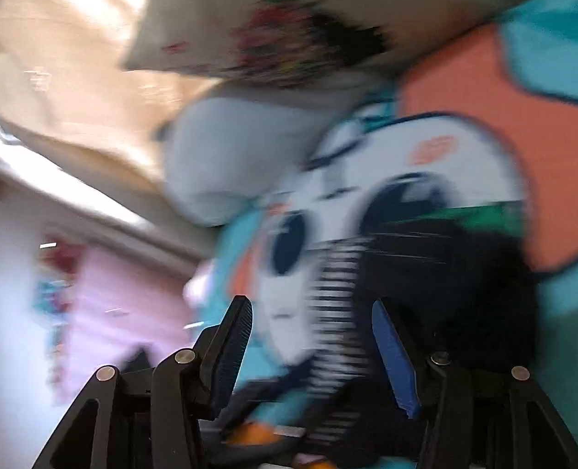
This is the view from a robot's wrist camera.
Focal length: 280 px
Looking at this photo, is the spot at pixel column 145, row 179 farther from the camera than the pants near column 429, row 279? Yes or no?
yes
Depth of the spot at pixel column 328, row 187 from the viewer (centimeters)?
31.8 centimeters, roughly.
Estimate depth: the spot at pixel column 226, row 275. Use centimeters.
I'd estimate 48.8 centimeters.
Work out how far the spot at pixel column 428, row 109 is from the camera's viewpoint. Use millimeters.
Depth: 215 millimeters.
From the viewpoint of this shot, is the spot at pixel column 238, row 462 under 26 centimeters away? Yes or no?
yes
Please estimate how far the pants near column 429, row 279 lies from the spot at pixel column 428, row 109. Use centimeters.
Roughly 17.6 centimeters in a straight line.
